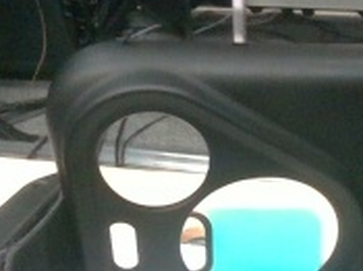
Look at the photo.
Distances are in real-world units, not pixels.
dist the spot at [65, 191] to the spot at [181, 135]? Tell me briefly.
Estimated: 140.1 centimetres.
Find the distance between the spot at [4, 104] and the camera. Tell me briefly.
Roughly 159.1 centimetres.
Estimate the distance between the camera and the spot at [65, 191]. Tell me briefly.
The camera is 7.9 centimetres from the spot at [65, 191].
